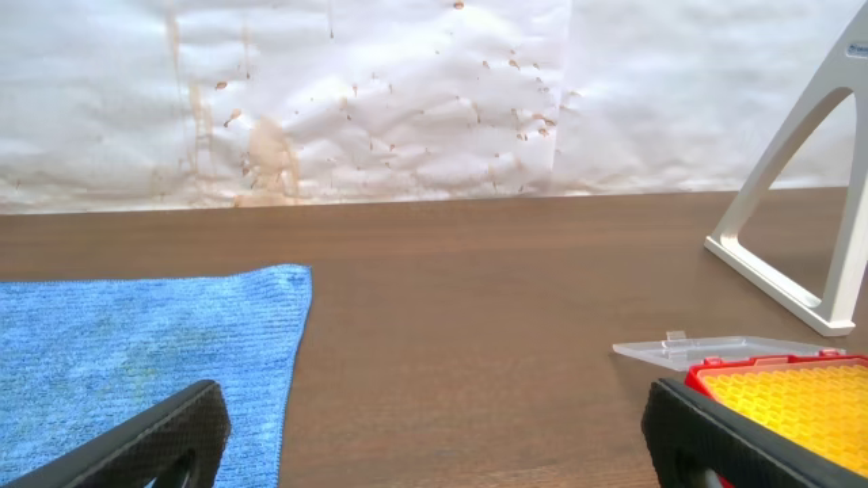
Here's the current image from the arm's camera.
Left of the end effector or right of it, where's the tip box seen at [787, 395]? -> right
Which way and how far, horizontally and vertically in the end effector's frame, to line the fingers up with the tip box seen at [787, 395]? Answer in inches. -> right: 8.0 in, down: 4.6 in
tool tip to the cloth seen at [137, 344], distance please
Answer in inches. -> 13.9 in
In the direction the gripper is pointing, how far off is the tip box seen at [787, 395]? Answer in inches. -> 5.1 in
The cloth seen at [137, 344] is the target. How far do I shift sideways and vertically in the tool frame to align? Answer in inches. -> left: 9.7 in, down: 6.2 in
